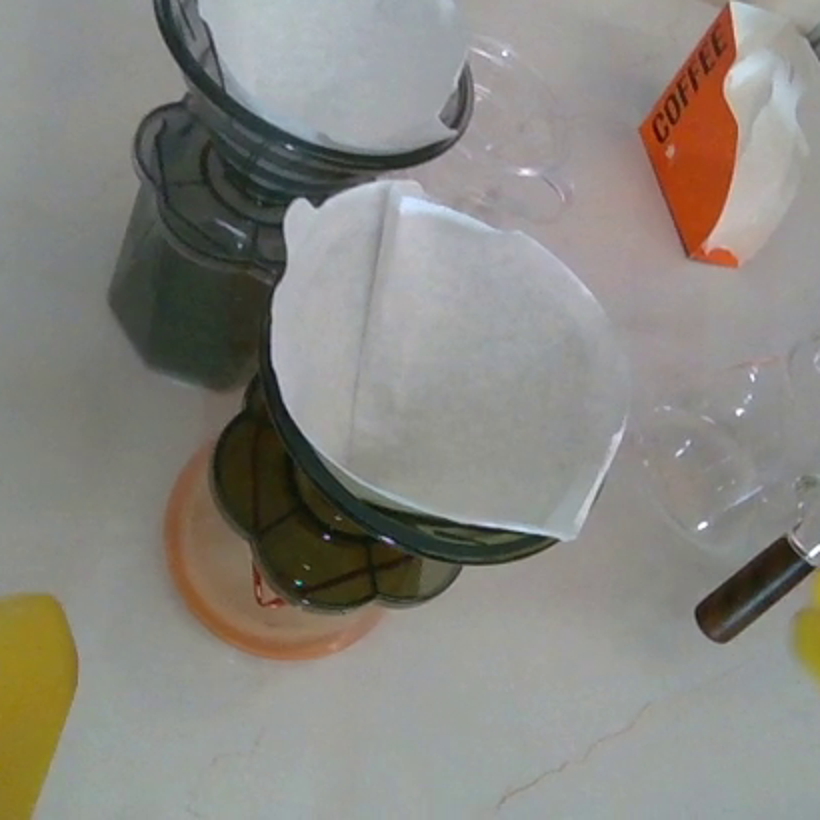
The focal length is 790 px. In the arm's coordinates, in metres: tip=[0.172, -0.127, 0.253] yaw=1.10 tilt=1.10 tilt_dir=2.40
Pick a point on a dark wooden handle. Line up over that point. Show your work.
Dark wooden handle: pixel (767, 579)
Spot straight below the gripper: (143, 779)
Offset right in the picture ≈ 0.241 m
Offset up in the picture ≈ 0.081 m
Picture right, in the arm's axes = (cos(yaw), sin(yaw)) = (cos(1.10), sin(1.10)) = (0.454, 0.891)
Picture up, in the arm's axes = (-sin(yaw), cos(yaw)) = (-0.891, 0.454)
Move = offset right · picture right + offset up · picture up = 0.241 · (0.454, 0.891) + 0.081 · (-0.891, 0.454) = (0.037, 0.252) m
Target = tip + move = (0.172, -0.127) + (0.037, 0.252) = (0.209, 0.125) m
Distance to move = √(0.037² + 0.252²) = 0.255 m
Lined up before moving (within 0.02 m)? 0.255 ≥ 0.02, so no
